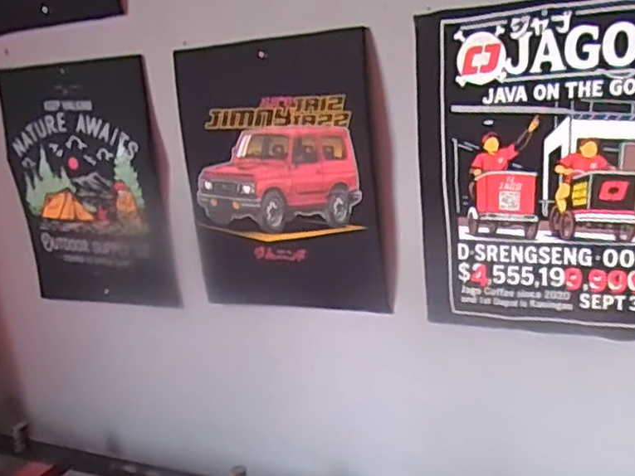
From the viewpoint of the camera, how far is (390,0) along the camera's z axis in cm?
75.5

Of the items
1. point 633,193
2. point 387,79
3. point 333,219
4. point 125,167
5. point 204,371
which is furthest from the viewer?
point 204,371

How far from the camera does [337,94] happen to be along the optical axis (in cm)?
81.0

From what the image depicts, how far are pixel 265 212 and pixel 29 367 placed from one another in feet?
2.23

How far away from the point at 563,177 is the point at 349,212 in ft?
0.91

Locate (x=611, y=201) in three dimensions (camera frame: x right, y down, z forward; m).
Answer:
(0.337, -0.041, 0.708)

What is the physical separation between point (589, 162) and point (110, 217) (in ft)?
2.45

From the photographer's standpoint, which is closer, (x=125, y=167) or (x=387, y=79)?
(x=387, y=79)

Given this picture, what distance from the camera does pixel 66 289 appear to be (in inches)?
44.45

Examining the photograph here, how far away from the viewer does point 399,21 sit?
75.9 centimetres

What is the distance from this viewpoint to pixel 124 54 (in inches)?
36.61

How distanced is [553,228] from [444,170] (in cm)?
14.8

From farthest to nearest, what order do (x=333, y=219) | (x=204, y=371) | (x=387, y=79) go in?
(x=204, y=371) > (x=333, y=219) > (x=387, y=79)

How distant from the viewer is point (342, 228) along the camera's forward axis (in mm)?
864

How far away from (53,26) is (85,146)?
188 mm

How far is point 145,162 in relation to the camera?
97.8 cm

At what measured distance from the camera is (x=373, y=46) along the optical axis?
0.78m

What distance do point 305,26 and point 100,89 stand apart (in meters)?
0.36

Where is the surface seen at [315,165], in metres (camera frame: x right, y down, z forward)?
(-0.003, -0.100, 0.847)

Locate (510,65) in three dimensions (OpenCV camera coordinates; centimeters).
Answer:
(22.4, -20.0, 71.4)

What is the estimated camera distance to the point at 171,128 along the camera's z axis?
926 mm

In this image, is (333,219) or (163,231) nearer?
(333,219)

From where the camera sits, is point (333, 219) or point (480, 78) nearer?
point (480, 78)
